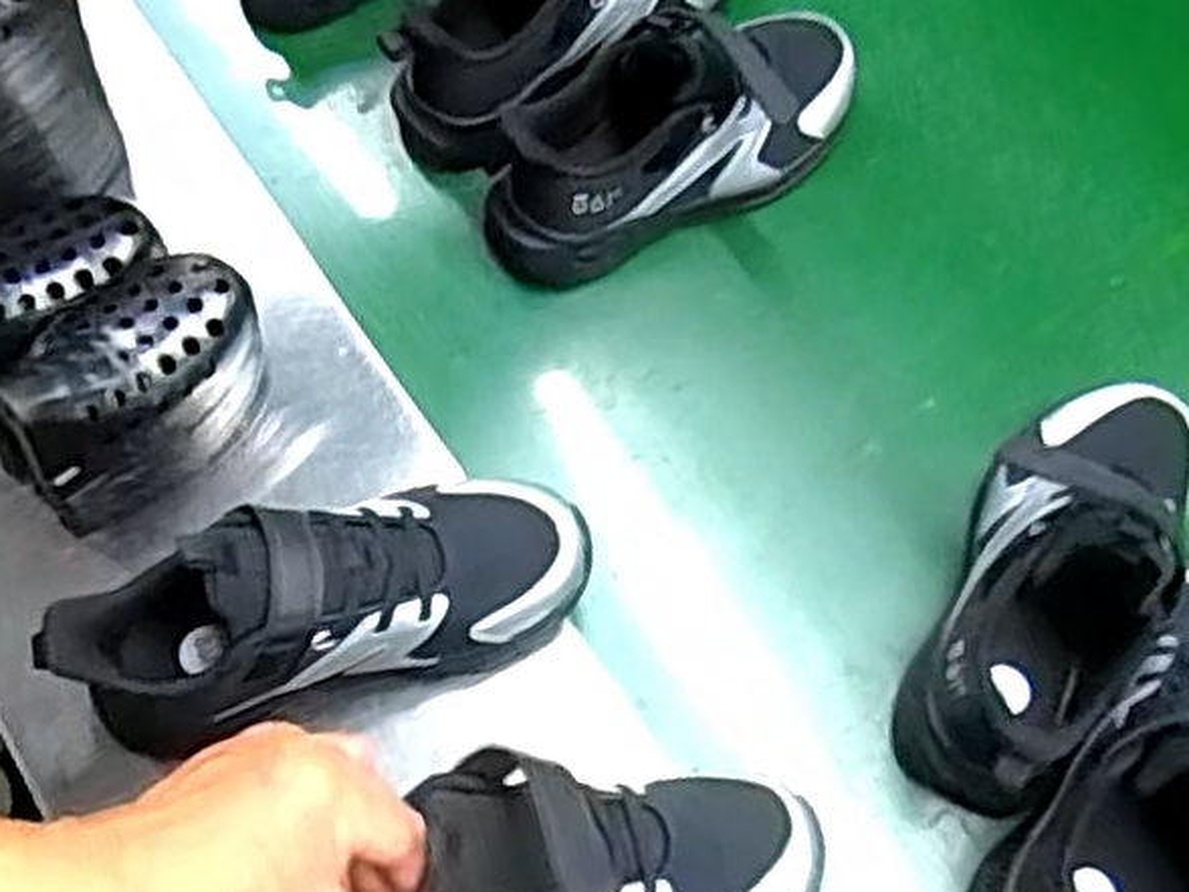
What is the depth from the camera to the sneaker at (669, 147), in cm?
65.3
